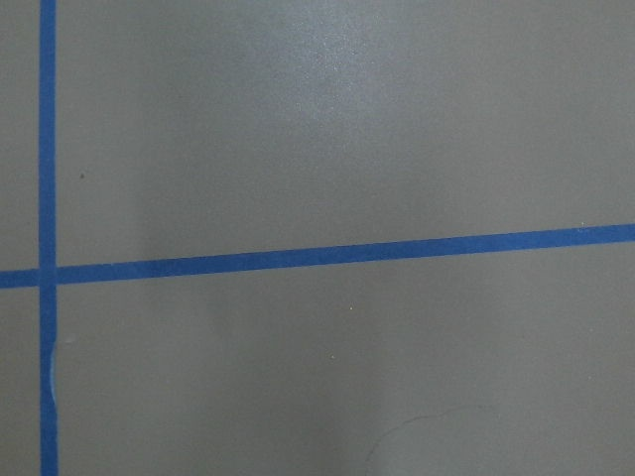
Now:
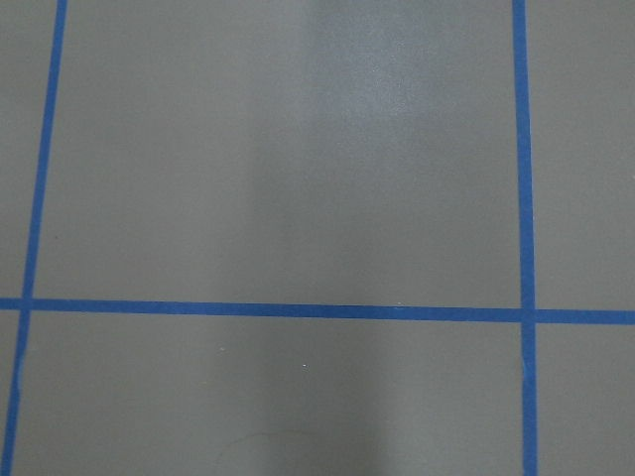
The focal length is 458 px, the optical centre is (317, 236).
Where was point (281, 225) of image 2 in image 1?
[412, 134]
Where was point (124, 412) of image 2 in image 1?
[219, 411]
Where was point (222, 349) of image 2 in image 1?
[351, 309]
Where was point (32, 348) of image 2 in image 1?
[66, 339]
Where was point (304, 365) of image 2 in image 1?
[467, 317]
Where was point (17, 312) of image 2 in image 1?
[35, 290]
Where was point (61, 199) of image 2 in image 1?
[84, 122]
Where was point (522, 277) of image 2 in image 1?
out of view
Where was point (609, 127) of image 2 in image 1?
out of view
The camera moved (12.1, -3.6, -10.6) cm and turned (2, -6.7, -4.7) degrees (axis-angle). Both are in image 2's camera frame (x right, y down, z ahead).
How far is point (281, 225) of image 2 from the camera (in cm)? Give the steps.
Same point in image 1: (412, 134)
Lens distortion: small
With the camera's turn undone = (412, 134) rotated by (-2, 6.7, 4.7) degrees = (476, 158)
Parallax in x = 476 − 281 = 195 px
Pixels from centre = 476 − 317 = 159 px
Depth = (focal length × move right − pixels from centre × move ahead) ÷ parallax = (458 × 12.1 − 159 × (-10.6)) ÷ 195 = (5541.8 − (-1685.4)) ÷ 195 = 7227.2 ÷ 195 = 37.1 cm
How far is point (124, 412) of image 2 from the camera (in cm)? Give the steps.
Same point in image 1: (219, 411)
Lens distortion: small
With the camera's turn undone = (219, 411) rotated by (-2, 6.7, 4.7) degrees = (258, 419)
Parallax in x = 258 − 124 = 134 px
Pixels from centre = 258 − 317 = -59 px
Depth = (focal length × move right − pixels from centre × move ahead) ÷ parallax = (458 × 12.1 − (-59) × (-10.6)) ÷ 134 = (5541.8 − 625.4) ÷ 134 = 4916.4 ÷ 134 = 36.7 cm
